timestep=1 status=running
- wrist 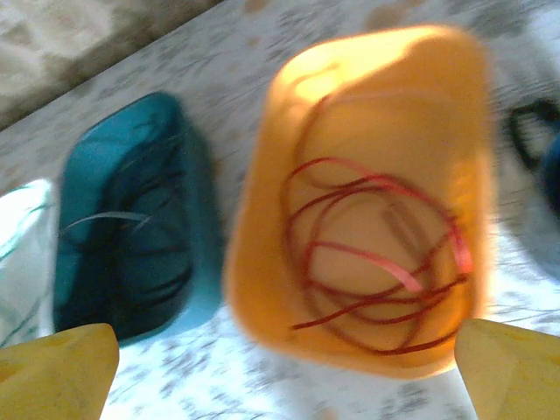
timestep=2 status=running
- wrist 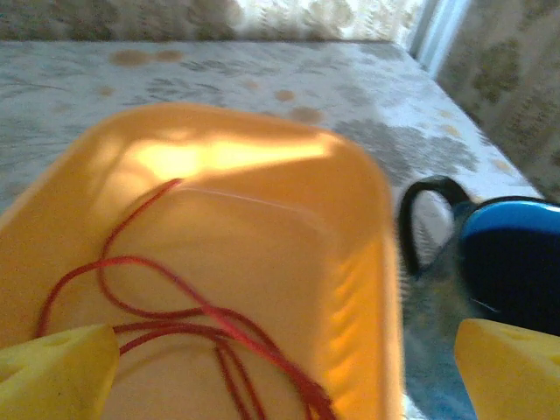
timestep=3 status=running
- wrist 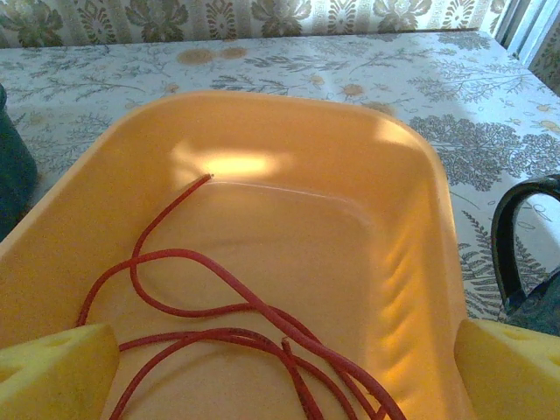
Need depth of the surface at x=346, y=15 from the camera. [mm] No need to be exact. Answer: 397 millimetres
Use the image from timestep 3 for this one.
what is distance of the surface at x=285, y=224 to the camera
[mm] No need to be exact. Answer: 206 millimetres
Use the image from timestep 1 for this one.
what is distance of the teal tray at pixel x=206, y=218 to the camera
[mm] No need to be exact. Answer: 303 millimetres
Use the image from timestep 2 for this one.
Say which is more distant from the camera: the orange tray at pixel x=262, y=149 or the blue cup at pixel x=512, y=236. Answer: the orange tray
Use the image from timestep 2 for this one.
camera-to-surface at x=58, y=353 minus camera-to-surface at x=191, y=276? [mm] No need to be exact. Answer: -125 millimetres
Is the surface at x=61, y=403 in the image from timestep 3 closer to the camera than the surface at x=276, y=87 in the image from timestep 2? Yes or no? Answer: yes
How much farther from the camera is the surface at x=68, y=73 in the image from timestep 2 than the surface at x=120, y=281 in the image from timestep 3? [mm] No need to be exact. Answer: 153 millimetres
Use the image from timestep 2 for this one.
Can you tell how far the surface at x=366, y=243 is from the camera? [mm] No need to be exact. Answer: 173 millimetres
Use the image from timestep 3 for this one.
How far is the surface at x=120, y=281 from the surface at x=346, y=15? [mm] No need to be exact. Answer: 379 millimetres
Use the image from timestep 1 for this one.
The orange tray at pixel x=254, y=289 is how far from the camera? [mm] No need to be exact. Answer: 258 millimetres
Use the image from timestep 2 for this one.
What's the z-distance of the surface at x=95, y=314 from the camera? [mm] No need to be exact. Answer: 176 millimetres
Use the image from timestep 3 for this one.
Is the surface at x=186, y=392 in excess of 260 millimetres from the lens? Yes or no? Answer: no
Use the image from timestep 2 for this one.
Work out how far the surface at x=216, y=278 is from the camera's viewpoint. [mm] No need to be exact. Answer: 199 millimetres
